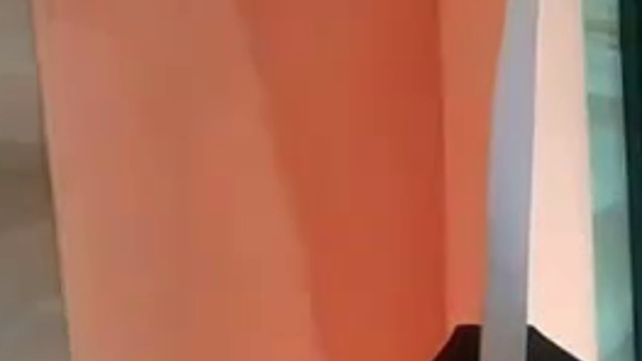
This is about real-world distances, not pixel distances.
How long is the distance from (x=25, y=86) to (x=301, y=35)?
2.40 inches

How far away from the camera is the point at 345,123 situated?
169 millimetres

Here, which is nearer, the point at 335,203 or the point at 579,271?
the point at 335,203

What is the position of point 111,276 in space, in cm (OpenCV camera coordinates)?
(-3.1, 1.5, 12.2)

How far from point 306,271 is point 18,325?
60 millimetres

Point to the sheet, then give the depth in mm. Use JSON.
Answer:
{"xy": [259, 152], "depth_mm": 149}

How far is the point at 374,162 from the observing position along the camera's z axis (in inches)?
6.99

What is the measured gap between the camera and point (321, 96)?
0.16 meters

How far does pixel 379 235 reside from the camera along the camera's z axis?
0.18m

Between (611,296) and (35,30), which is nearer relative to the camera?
(35,30)

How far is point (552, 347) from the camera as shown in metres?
0.09

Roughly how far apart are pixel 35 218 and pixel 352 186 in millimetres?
74

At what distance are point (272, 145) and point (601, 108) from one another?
0.21 meters

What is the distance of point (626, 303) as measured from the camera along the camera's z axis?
33.5 cm

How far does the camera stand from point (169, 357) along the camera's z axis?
0.13 m

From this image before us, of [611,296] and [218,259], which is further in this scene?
[611,296]

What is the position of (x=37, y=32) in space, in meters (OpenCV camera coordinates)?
(-0.038, -0.020, 0.116)

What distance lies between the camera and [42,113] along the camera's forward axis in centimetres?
11.5
